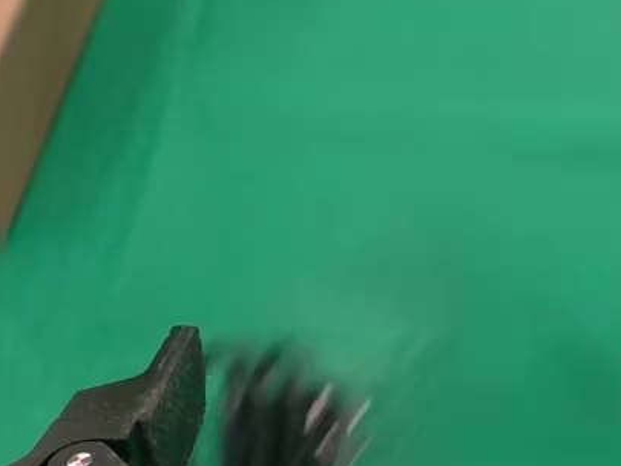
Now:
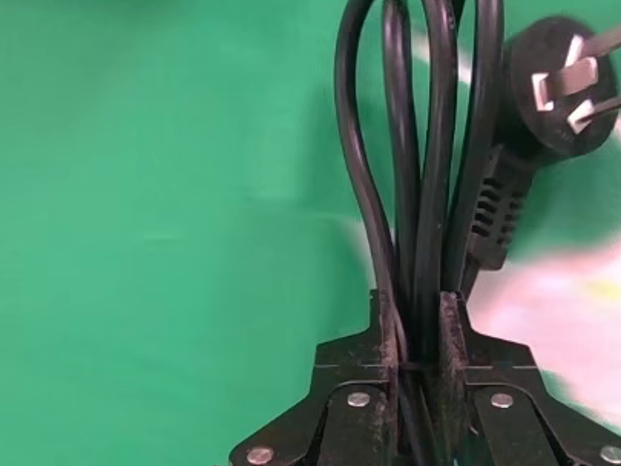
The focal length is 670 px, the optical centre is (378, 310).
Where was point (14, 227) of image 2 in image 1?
out of view
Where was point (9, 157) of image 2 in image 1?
out of view
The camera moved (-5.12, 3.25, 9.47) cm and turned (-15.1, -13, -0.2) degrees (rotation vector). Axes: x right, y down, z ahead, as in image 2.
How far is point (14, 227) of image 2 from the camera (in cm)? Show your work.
Match in image 1: out of view, so can't triangulate
Depth ≈ 30.6 cm
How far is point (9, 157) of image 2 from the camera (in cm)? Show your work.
Match in image 1: out of view, so can't triangulate
Depth ≈ 30.7 cm
